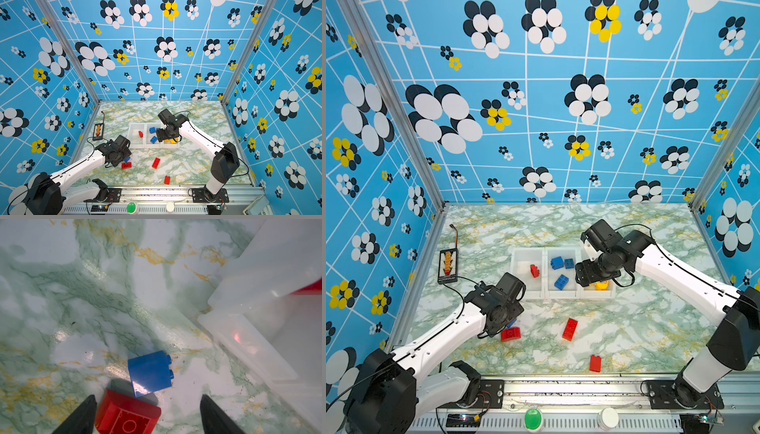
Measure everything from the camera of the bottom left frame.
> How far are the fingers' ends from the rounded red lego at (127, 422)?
5.3 centimetres
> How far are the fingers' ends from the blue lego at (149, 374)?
3.5 centimetres
